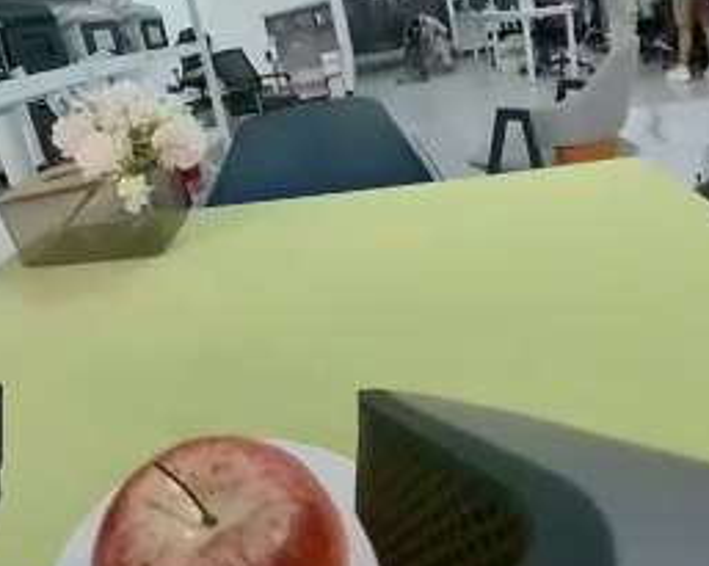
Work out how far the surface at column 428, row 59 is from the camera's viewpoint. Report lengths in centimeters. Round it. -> Its depth is about 528 cm.
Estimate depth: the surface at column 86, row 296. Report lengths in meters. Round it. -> 0.35 m, roughly.
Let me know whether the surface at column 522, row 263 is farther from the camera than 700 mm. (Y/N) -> N
